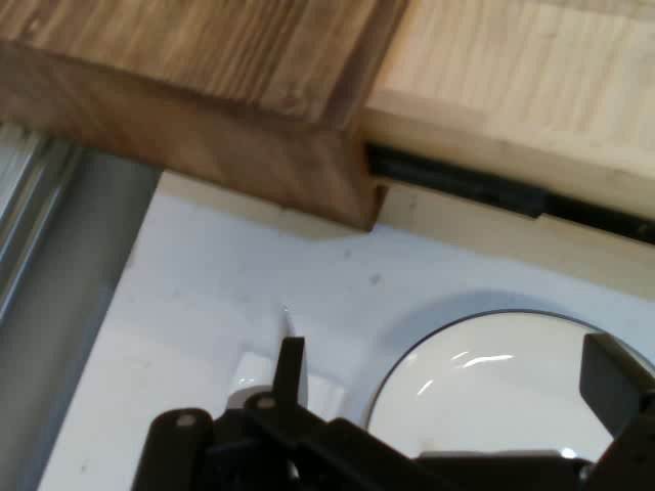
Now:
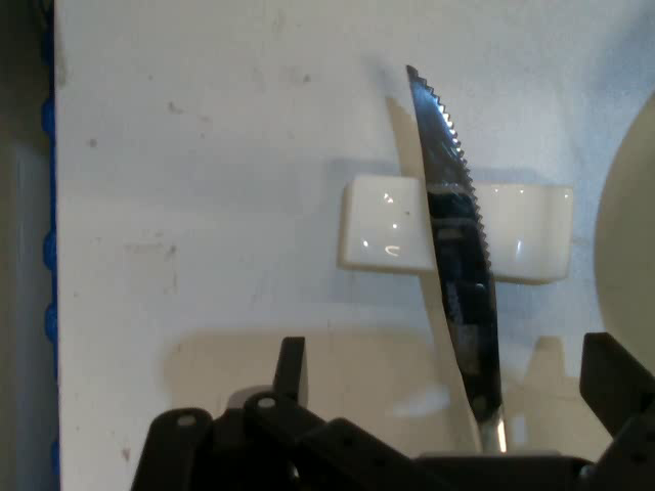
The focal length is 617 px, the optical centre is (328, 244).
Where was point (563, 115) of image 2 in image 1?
[363, 351]
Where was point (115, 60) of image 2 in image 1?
[158, 263]
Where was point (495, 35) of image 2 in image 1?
[342, 301]
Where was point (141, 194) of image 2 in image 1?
[144, 333]
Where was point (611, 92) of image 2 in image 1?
[390, 346]
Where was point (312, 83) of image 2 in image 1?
[247, 300]
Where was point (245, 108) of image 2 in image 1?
[210, 303]
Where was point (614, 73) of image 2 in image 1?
[394, 337]
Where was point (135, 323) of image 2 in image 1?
[113, 400]
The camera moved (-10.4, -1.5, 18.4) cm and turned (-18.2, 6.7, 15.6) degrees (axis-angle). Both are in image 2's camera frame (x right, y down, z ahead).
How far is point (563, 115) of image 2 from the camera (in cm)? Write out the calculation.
Same point in image 1: (363, 351)
Lens distortion: small
With the camera's turn undone = (363, 351) rotated by (18.2, -6.7, -15.6) degrees = (292, 152)
Disparity in x = 292 - 563 = -271 px
Pixels from centre = 292 - 328 = -36 px
Depth = (focal length × move right - pixels from centre × move ahead) / disparity = (617 × (-10.4) - (-36) × 18.4) / (-271) = (-6416.8 - (-662.4)) / (-271) = -5754.4 / (-271) = 21.2 cm
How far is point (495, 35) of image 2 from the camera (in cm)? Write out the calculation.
Same point in image 1: (342, 301)
Lens distortion: small
With the camera's turn undone = (342, 301) rotated by (18.2, -6.7, -15.6) degrees = (257, 109)
Disparity in x = 257 - 495 = -238 px
Pixels from centre = 257 - 328 = -71 px
Depth = (focal length × move right - pixels from centre × move ahead) / disparity = (617 × (-10.4) - (-71) × 18.4) / (-238) = (-6416.8 - (-1306.4)) / (-238) = -5110.4 / (-238) = 21.5 cm
